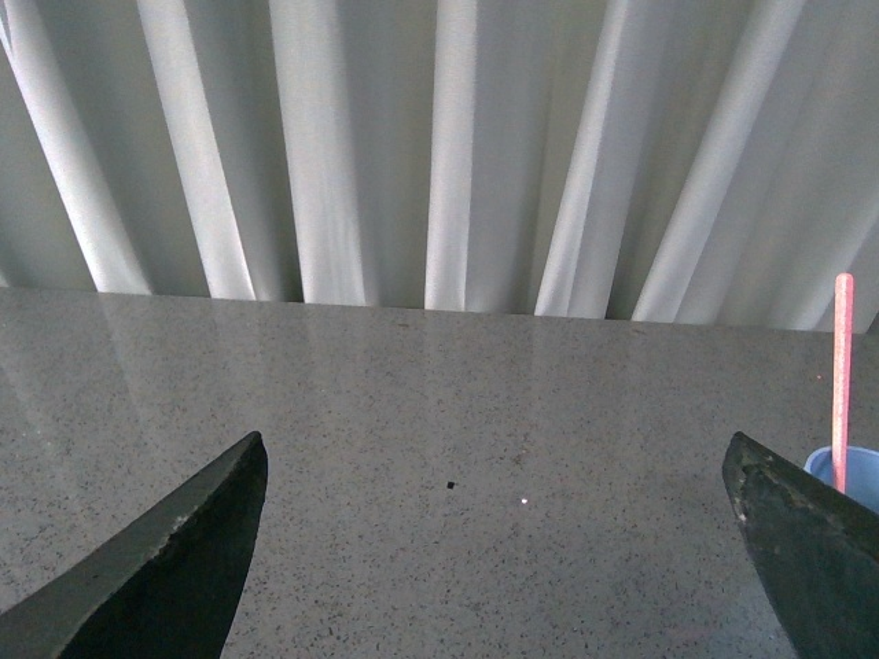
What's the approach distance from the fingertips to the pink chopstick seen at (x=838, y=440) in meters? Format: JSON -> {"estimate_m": 0.152}
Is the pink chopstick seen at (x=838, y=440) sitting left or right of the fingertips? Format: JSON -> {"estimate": "right"}
